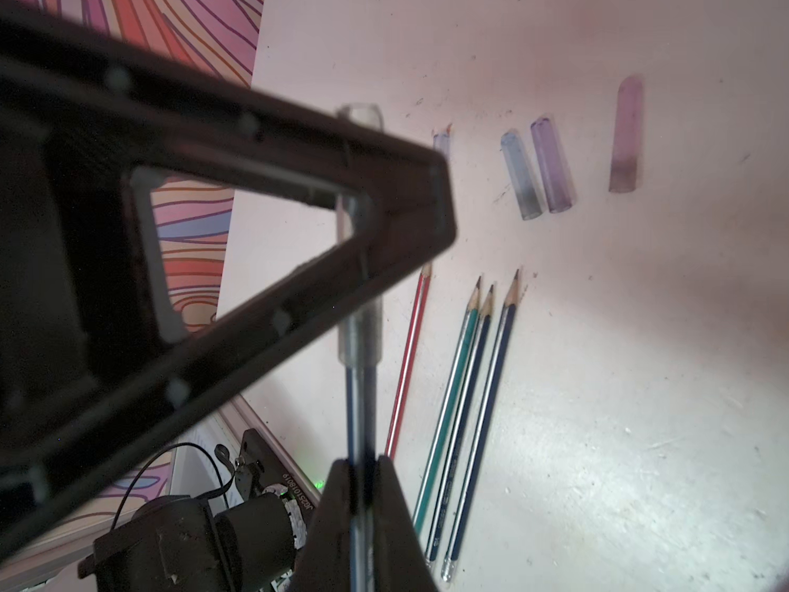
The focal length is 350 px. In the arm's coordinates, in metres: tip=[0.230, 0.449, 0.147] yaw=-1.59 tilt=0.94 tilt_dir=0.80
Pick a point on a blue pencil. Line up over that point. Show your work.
Blue pencil: at (362, 408)
Where the gripper would land: (546, 401)
Offset right in the picture ≈ 0.010 m, after correcting for the viewing angle (in raw pixels, the point is left of the landing spot)
Offset up in the picture ≈ 0.019 m
Picture right, in the arm's axes = (cos(yaw), sin(yaw)) = (cos(-1.59), sin(-1.59)) = (-0.019, -1.000)
Picture up, in the arm's axes = (-sin(yaw), cos(yaw)) = (1.000, -0.019)
Move = offset right × picture right + offset up × picture up = 0.010 × (-0.019, -1.000) + 0.019 × (1.000, -0.019) = (0.019, -0.010) m
Goal = tip + move = (0.230, 0.449) + (0.019, -0.010) = (0.249, 0.439) m
Distance to move = √(0.019² + (-0.010)²) = 0.021 m
Already lined up (within 0.02 m)? 0.021 ≥ 0.02, so no
